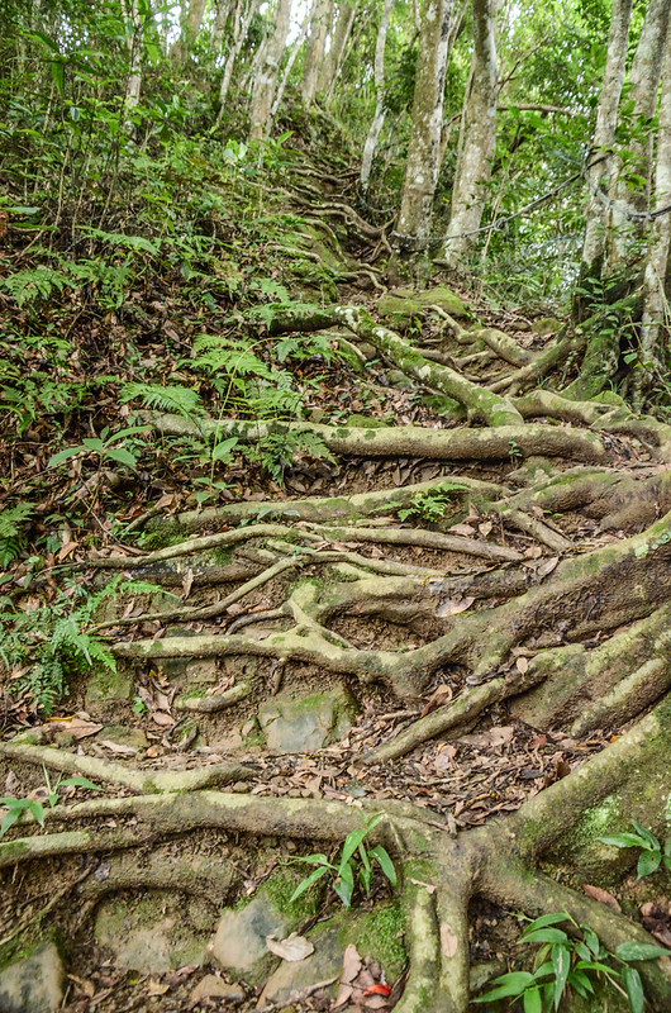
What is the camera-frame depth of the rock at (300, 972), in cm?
208.6
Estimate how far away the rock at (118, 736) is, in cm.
307.2
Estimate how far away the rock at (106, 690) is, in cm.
332.0
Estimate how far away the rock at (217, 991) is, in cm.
210.2
